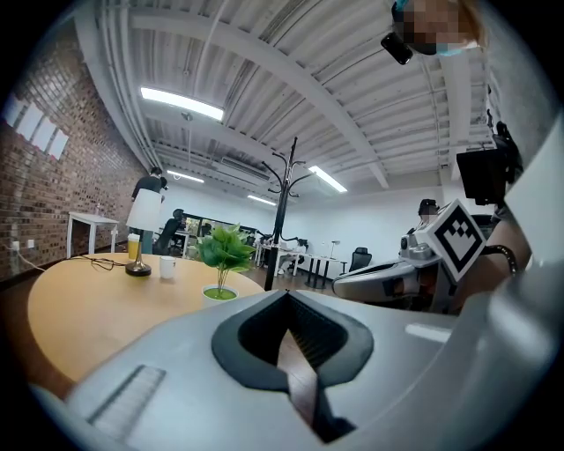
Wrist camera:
Find the real distance, not the image one, between the spot at (177, 144) and the plant located at (223, 258). -> ~431 centimeters
Camera distance of the spot at (318, 228)? -> ~464 centimeters
Estimate the real-world distance between the spot at (295, 110) and the spot at (370, 144). -> ~155 centimeters
distance from camera to the plant located at (223, 258)? -> ~33 centimeters
